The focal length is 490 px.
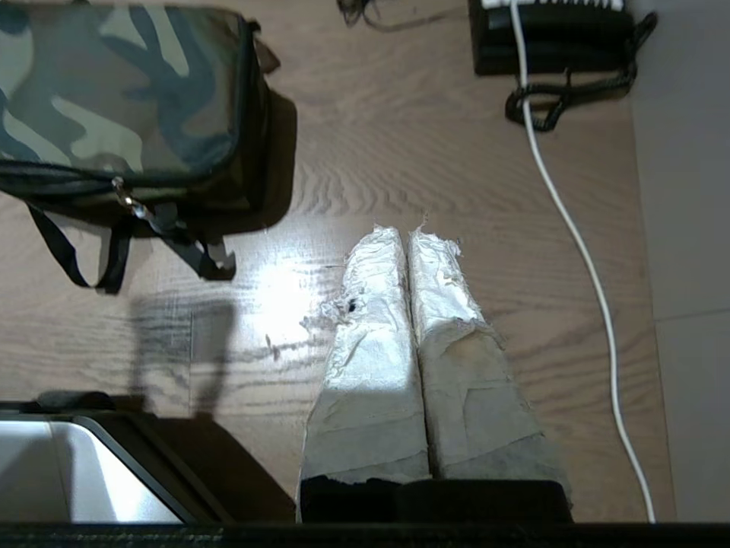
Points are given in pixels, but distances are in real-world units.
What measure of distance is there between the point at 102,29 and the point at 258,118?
0.584 feet

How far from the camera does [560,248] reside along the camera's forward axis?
2.176 feet

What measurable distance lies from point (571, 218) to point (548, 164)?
82mm

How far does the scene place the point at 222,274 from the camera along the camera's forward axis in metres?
0.65

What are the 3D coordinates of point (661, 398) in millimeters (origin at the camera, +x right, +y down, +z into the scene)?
(381, 160, 626)

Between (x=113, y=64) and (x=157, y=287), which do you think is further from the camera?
(x=157, y=287)

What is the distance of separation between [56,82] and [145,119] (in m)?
0.10

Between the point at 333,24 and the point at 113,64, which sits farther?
the point at 333,24

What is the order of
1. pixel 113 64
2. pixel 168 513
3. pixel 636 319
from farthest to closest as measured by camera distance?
pixel 636 319 > pixel 113 64 > pixel 168 513

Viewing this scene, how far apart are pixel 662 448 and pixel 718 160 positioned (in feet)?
1.17

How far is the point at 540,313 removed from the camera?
649 mm

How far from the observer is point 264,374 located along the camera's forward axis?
0.63 m

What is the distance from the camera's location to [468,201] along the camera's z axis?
2.215ft

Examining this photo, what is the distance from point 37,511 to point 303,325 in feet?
1.12

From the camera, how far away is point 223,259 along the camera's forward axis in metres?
0.66

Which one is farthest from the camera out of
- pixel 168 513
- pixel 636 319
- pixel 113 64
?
pixel 636 319

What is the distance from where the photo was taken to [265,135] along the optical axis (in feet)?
2.07

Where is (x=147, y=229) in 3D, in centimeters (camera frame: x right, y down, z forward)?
(-29.3, -5.9, 65.9)

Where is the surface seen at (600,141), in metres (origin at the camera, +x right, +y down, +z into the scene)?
(0.328, -0.183, 0.684)

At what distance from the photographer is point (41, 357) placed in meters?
0.64

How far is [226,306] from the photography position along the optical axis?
2.124ft

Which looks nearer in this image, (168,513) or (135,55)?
(168,513)

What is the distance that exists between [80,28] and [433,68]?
44.2 cm
